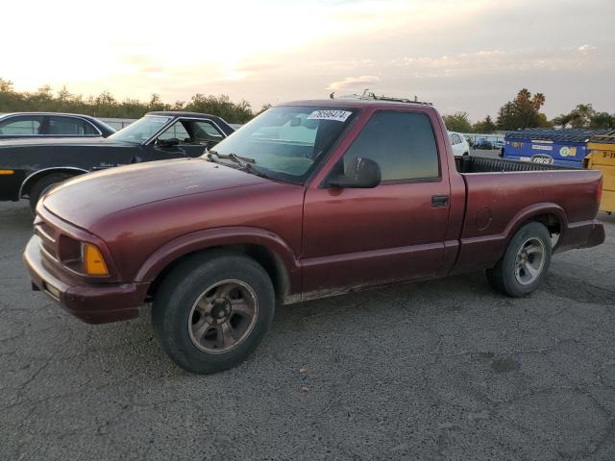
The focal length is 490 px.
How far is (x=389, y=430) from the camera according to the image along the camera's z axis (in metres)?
2.69

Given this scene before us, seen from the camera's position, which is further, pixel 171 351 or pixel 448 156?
pixel 448 156

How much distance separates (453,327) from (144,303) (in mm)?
2504

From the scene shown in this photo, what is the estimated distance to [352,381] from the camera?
10.4ft

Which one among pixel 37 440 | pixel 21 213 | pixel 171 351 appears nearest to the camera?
pixel 37 440

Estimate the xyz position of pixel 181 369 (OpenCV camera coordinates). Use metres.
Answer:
(-0.82, 0.90, 3.19)

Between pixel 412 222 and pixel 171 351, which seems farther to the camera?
pixel 412 222

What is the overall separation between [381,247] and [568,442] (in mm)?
1718

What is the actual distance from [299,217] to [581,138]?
419 inches

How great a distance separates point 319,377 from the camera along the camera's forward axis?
320 centimetres

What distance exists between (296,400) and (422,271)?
5.46 ft

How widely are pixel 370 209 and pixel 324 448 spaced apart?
1.70 m

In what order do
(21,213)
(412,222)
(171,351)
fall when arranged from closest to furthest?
(171,351), (412,222), (21,213)

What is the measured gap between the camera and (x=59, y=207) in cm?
312

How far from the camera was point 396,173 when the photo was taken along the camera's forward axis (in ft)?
12.5

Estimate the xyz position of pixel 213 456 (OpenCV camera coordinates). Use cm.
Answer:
(-46, 112, 243)

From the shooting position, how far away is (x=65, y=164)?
6.47 meters

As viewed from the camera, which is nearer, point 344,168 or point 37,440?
point 37,440

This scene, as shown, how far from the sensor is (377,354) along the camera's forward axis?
3.54 metres

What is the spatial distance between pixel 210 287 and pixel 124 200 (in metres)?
0.74

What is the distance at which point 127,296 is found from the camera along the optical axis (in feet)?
9.11

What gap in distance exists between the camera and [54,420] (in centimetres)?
263

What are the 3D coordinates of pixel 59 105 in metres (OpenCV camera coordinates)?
(-17.71, -8.94, 34.91)
